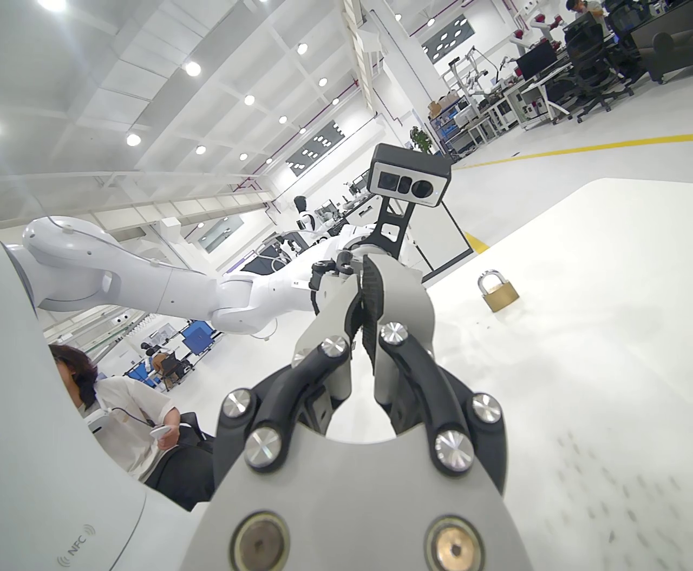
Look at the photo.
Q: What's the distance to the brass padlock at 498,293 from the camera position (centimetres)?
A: 38.4
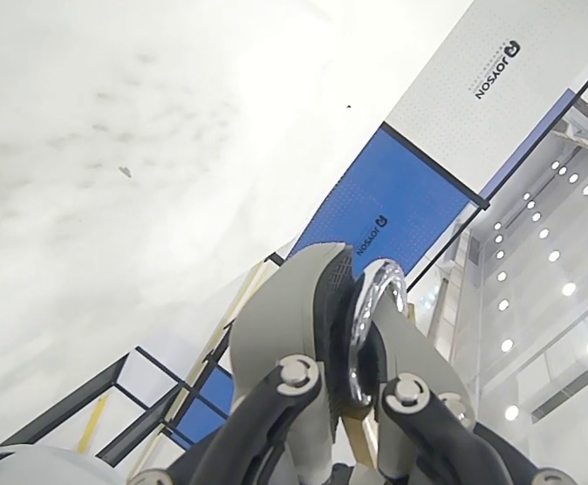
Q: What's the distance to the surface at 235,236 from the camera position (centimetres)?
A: 41.6
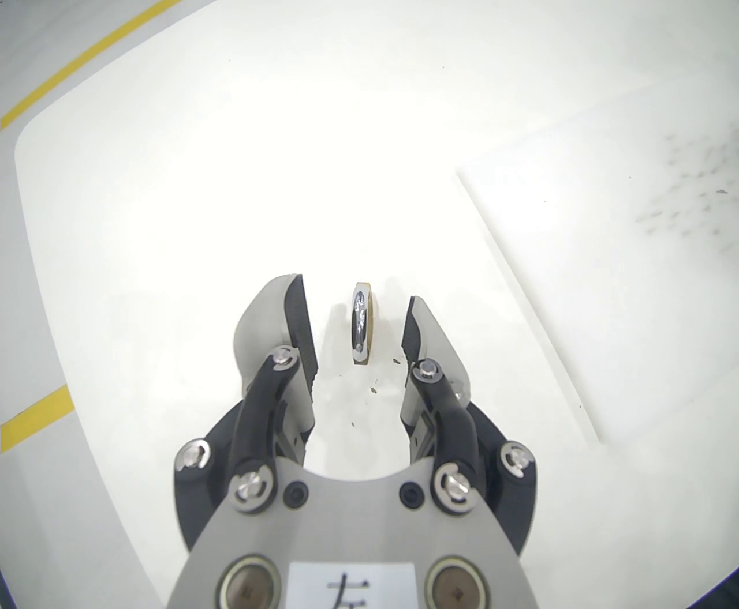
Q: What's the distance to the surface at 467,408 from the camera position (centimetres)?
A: 8.7
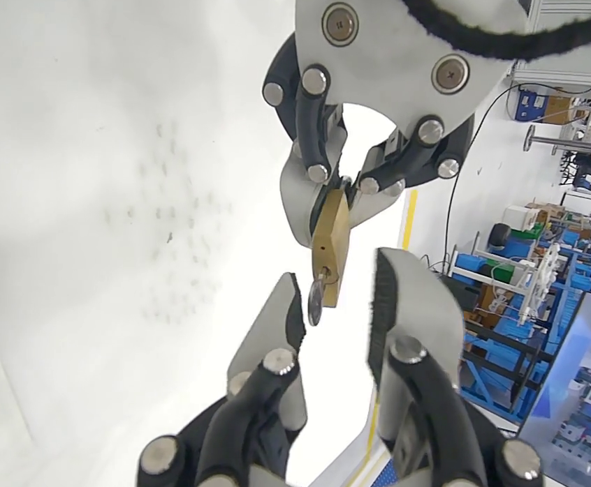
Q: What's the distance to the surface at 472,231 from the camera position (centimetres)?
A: 334.2
